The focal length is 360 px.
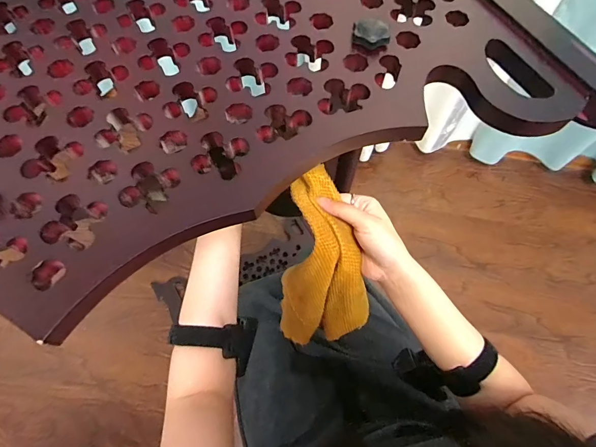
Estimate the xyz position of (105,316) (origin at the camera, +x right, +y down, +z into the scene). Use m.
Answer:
(-0.607, 0.293, 1.131)

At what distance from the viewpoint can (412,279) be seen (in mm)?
364

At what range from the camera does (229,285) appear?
40.4cm

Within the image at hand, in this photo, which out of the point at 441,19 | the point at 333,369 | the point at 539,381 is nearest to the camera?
the point at 441,19

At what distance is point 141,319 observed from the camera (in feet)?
3.699

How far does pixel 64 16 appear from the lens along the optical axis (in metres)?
0.294

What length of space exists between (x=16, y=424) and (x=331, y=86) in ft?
4.387

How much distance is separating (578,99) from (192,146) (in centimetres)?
28.4

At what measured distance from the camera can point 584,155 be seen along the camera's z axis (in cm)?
127.1

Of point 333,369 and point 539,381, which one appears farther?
point 539,381

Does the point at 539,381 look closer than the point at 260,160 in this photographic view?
No

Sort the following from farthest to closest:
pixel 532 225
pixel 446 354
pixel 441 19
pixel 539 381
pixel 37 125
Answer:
pixel 532 225 > pixel 539 381 > pixel 446 354 > pixel 441 19 > pixel 37 125

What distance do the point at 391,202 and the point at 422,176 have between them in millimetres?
195

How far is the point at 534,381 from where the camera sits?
42.80 inches

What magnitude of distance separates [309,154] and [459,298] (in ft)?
3.602

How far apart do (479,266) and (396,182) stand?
0.436 meters

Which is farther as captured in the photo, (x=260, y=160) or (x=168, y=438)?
(x=168, y=438)

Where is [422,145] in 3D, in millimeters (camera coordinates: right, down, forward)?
(448, -282, 1291)

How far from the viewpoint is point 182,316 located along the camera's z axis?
0.391m

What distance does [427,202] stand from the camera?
4.145 feet

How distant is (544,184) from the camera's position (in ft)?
4.213

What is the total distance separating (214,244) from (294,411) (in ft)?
1.107

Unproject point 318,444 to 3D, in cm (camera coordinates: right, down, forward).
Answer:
(3.2, 34.2, 55.5)
